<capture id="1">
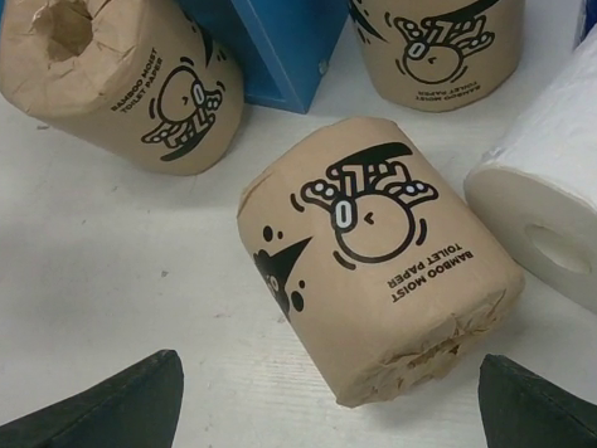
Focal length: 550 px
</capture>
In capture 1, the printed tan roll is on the right.
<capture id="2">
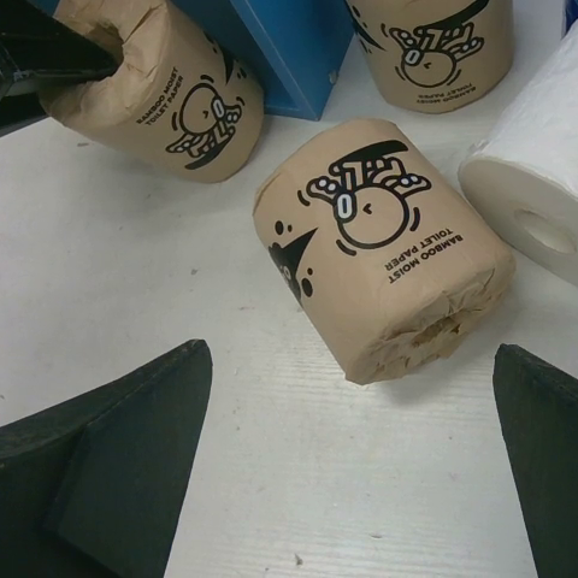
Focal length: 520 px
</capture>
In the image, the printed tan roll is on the right.
